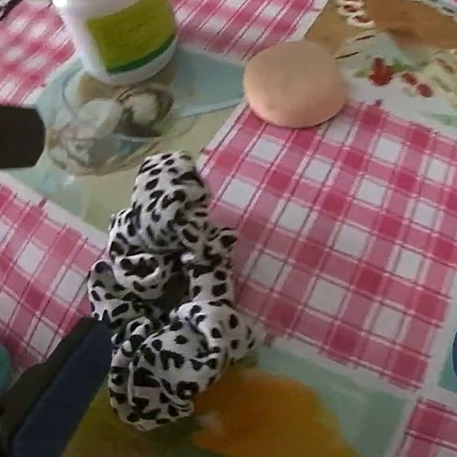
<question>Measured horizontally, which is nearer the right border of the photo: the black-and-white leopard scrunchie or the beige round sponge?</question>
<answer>the beige round sponge</answer>
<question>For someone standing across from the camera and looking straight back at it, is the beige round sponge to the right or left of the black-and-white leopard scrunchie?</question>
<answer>left</answer>
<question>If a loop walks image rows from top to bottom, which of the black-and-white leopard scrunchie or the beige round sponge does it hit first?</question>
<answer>the beige round sponge</answer>
